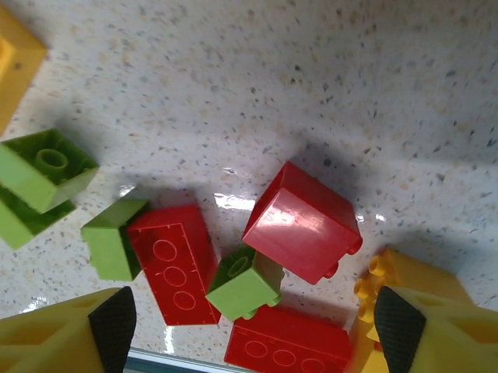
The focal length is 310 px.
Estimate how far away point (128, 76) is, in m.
0.14
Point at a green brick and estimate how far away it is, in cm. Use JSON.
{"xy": [43, 169], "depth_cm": 14.1}
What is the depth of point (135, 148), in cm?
15.7
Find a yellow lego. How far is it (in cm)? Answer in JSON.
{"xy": [23, 52], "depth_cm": 13.4}
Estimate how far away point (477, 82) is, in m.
0.12
